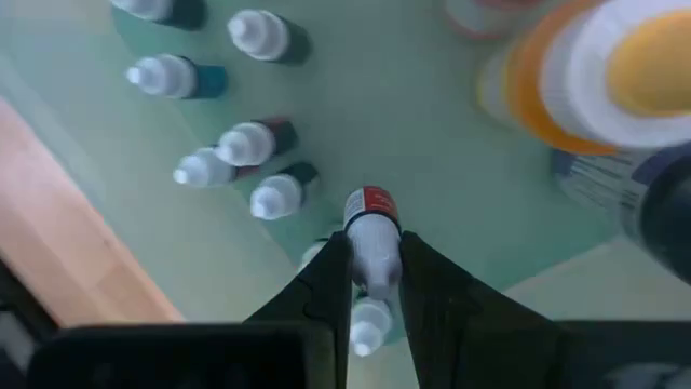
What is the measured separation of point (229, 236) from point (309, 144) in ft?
0.24

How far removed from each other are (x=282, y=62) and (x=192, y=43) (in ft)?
0.16

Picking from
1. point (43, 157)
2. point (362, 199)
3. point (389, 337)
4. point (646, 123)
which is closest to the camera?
point (646, 123)

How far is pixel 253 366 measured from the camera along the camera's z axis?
0.04 metres

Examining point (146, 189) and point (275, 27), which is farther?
point (146, 189)

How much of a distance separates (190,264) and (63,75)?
131 mm

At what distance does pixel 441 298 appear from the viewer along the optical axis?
7.1 cm

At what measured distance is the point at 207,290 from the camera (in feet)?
0.70

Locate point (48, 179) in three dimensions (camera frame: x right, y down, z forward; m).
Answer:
(-0.190, -0.010, 0.225)

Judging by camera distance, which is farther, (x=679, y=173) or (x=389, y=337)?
(x=389, y=337)

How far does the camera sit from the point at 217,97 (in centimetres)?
18.0

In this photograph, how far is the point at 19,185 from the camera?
232 millimetres

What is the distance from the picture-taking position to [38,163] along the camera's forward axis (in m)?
0.22

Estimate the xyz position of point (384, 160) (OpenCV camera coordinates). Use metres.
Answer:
(0.020, -0.016, 0.167)

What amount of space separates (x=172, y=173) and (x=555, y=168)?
0.633 ft

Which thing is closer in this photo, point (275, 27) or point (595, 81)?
point (595, 81)

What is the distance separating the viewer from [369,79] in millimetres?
159

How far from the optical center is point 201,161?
146mm

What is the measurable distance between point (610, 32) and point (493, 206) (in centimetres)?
10.0

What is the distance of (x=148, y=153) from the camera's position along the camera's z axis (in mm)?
200

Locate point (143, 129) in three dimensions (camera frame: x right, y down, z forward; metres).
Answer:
(-0.112, -0.037, 0.196)

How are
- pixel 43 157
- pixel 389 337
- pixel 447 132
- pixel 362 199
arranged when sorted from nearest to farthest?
pixel 362 199
pixel 447 132
pixel 389 337
pixel 43 157

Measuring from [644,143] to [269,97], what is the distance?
0.15 m
